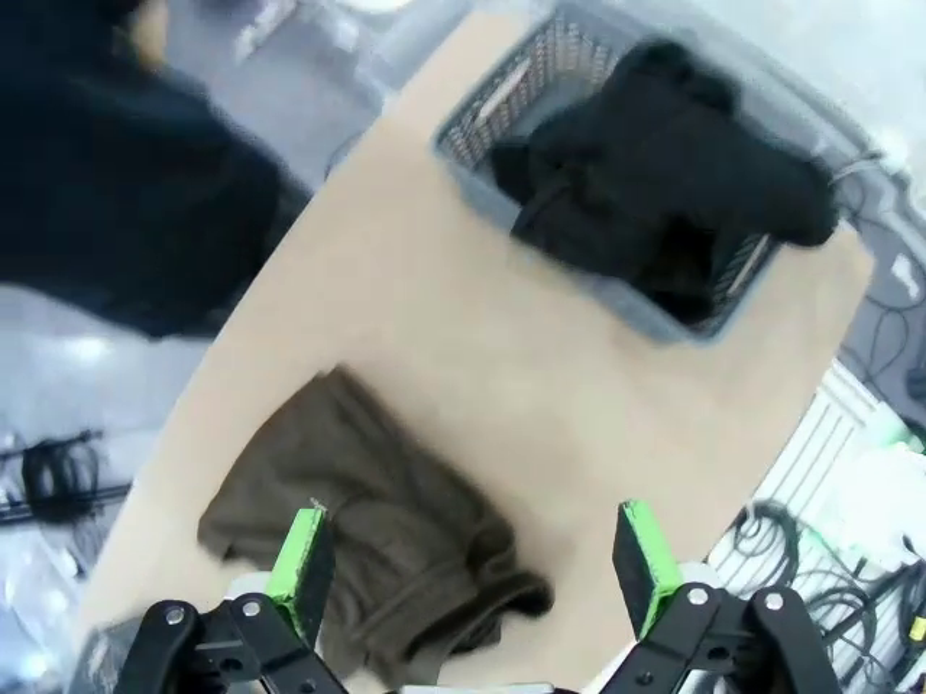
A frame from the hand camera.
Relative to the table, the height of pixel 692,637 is 18 inches.
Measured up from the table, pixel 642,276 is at 5 inches.
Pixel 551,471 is 0 inches above the table.
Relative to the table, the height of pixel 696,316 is 4 inches.
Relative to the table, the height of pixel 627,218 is 7 inches.
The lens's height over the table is 21 inches.
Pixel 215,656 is 18 inches above the table.
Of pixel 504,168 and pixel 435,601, pixel 504,168 is lower.
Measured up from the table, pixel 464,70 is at 0 inches.
